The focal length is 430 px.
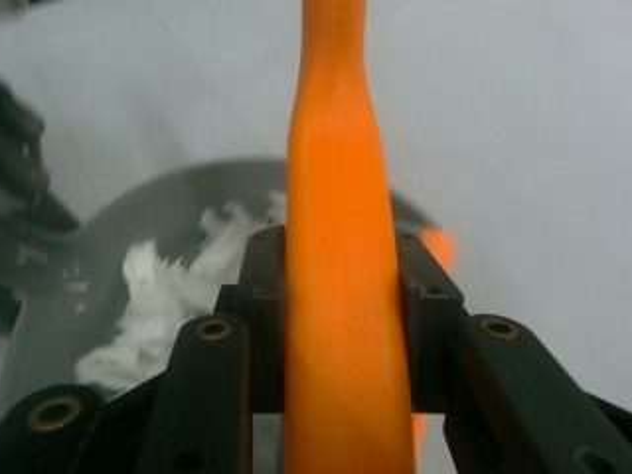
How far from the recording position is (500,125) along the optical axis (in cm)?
25.8

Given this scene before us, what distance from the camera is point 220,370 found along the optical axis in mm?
61

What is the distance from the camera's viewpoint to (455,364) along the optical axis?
0.077 meters

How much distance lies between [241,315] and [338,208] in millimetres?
33

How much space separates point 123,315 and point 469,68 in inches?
10.07

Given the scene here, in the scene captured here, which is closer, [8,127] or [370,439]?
[370,439]

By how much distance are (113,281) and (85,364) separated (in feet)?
0.121

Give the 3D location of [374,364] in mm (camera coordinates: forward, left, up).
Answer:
(77, -10, -23)

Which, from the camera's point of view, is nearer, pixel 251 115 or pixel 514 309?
pixel 514 309

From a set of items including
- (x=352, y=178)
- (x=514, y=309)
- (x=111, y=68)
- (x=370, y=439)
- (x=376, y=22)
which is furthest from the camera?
(x=376, y=22)

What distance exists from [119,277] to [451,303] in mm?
158

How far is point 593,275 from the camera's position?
206 millimetres

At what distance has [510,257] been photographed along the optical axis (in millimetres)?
209

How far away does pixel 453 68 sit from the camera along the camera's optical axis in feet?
0.938

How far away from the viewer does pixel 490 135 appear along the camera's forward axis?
0.831 ft

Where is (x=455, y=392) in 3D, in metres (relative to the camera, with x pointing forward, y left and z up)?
(0.077, -0.025, -0.028)

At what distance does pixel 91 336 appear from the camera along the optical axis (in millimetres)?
176
